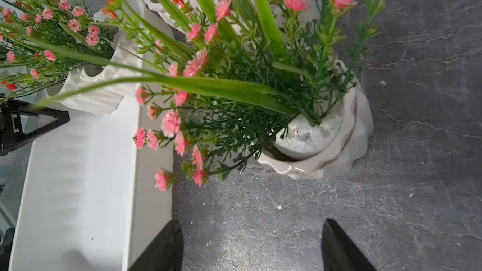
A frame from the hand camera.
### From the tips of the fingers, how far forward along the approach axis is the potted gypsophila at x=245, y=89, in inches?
1.1

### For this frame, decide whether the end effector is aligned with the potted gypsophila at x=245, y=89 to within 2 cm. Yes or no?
no

